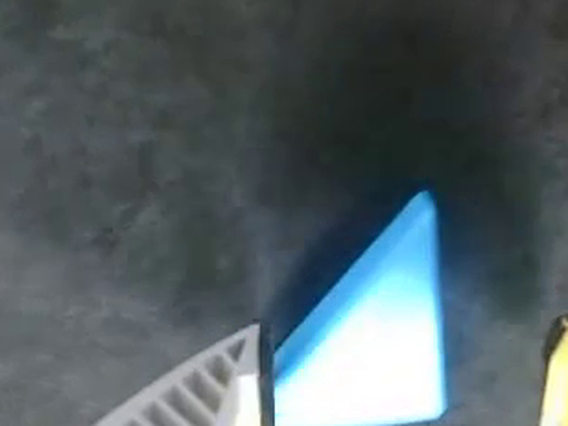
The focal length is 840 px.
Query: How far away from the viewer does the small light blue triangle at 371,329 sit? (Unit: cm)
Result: 12.8
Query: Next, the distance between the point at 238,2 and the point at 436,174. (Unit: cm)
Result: 3.9
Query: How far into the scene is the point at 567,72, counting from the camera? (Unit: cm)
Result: 12.0
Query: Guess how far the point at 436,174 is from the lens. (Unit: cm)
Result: 12.8
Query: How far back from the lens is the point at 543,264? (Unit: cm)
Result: 13.3
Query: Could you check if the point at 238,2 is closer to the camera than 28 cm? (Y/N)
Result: Y
